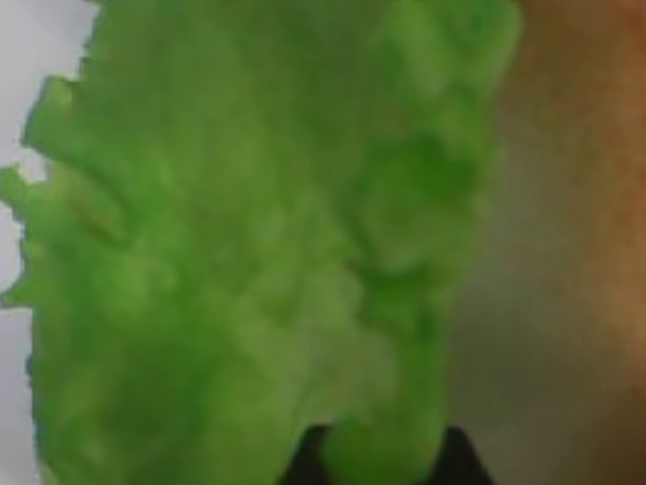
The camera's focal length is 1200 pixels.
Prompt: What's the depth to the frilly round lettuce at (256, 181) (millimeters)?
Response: around 145 millimeters

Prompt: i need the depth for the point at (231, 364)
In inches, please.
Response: around 5.9 inches

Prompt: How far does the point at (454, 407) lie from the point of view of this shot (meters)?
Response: around 0.139 meters

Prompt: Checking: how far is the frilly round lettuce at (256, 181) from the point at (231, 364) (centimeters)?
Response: around 2.3 centimeters

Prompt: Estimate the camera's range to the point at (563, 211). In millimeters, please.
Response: around 128 millimeters

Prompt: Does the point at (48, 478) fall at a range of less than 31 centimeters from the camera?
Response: yes

